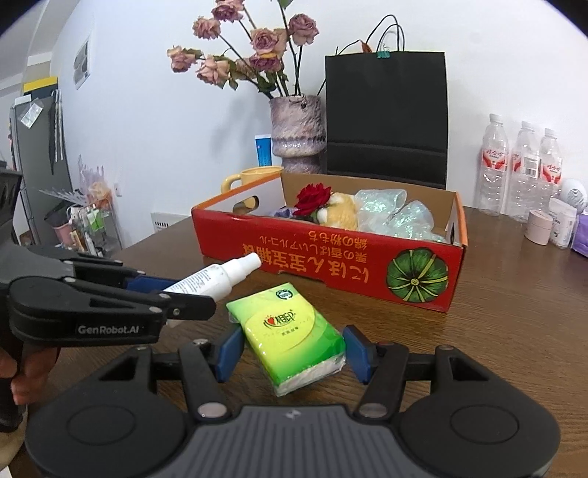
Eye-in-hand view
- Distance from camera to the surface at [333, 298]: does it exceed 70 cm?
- No
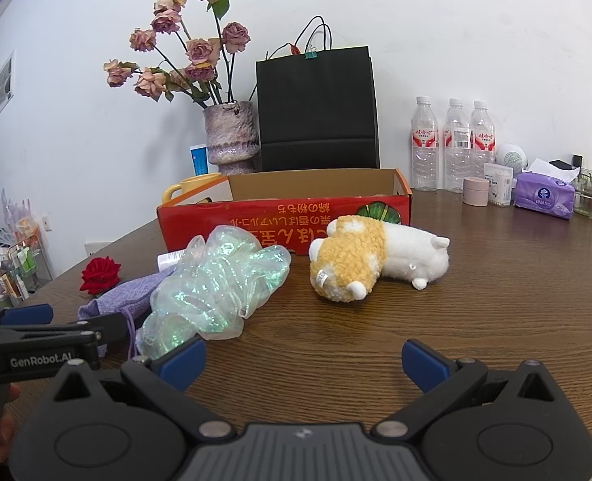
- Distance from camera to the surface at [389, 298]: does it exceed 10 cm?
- Yes
